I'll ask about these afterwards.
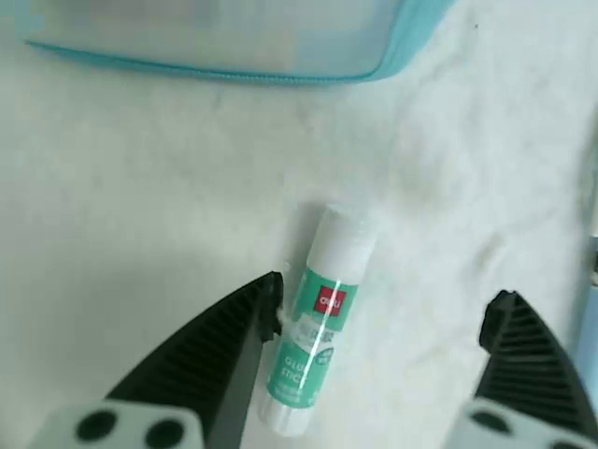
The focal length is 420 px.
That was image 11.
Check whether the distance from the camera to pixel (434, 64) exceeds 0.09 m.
yes

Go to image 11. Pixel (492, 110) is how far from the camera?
0.200 m

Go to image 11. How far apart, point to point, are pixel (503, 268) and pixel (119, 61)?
0.210 m

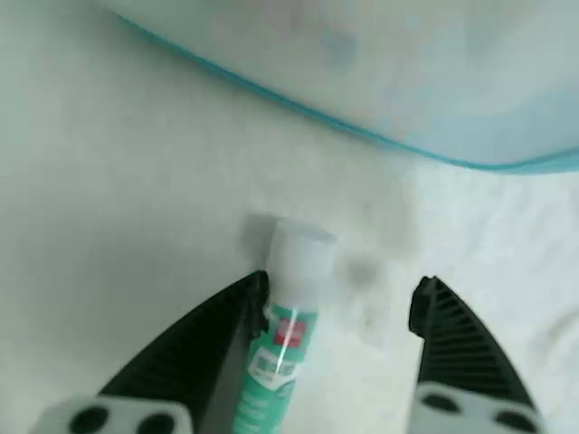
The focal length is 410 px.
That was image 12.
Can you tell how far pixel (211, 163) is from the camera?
0.183 m

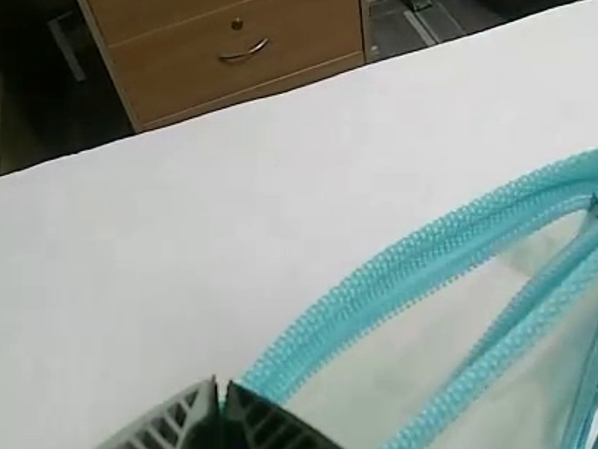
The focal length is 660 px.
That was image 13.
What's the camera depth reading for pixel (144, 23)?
1.573 m

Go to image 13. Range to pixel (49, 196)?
0.618 m

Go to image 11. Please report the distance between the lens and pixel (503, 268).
0.210 m

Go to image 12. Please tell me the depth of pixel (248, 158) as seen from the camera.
0.182 m

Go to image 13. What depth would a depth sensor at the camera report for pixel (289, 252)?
0.512 m

